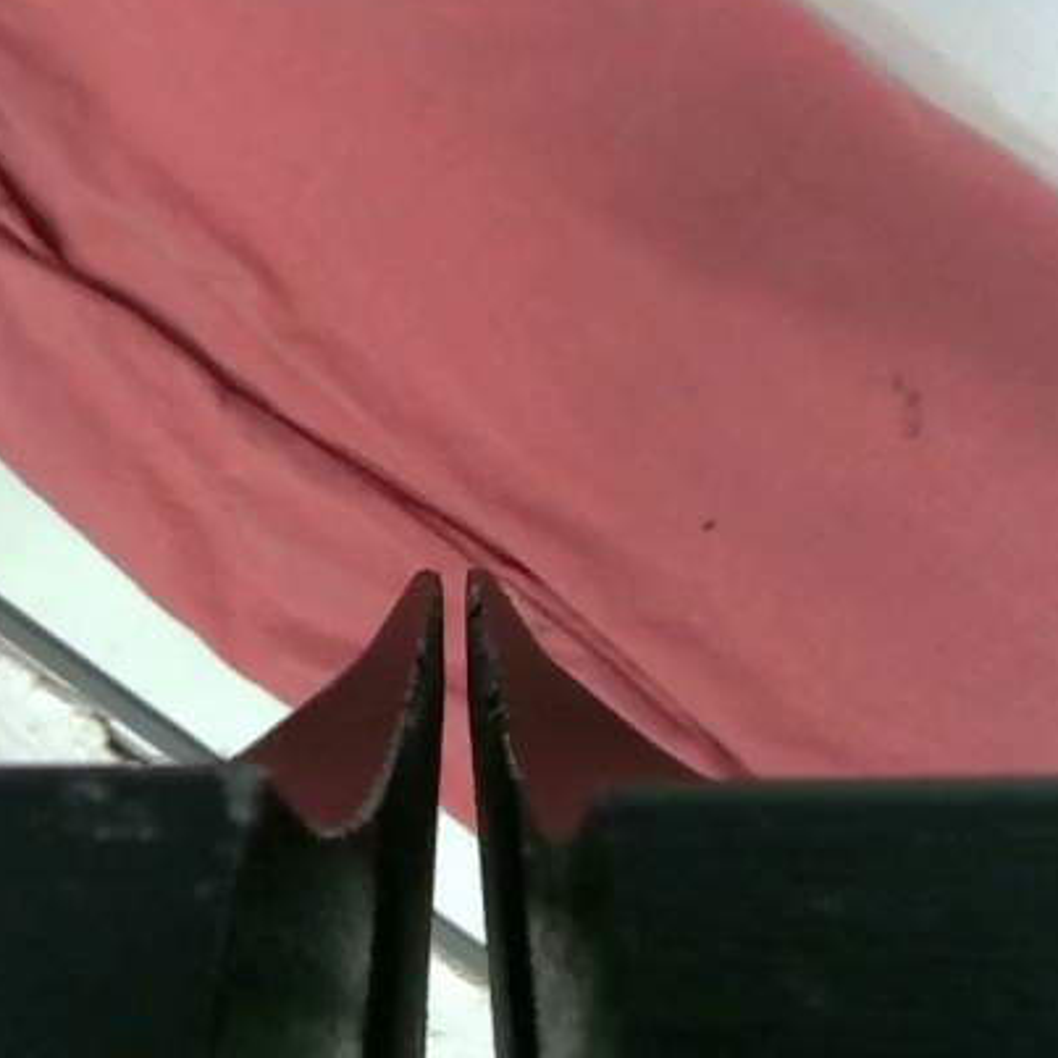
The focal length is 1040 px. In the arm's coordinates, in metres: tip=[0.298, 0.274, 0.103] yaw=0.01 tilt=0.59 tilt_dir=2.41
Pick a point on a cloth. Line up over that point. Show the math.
Cloth: at (360, 203)
Where the gripper would land: (644, 354)
Gap right in the image ~ -0.068 m
Gap up in the image ~ 0.025 m
Image right, in the arm's axes = (cos(yaw), sin(yaw)) = (cos(0.01), sin(0.01)) = (1.000, 0.010)
Image up, in the arm's axes = (-sin(yaw), cos(yaw)) = (-0.010, 1.000)
Move = gap right * image right + gap up * image up = -0.068 * (1.000, 0.010) + 0.025 * (-0.010, 1.000) = (-0.068, 0.024) m
Target = tip + move = (0.298, 0.274) + (-0.068, 0.024) = (0.230, 0.298) m
Distance to move = sqrt((-0.068)**2 + 0.024**2) = 0.072 m
Lined up before the move (within 0.02 m)? 0.072 >= 0.02, so no
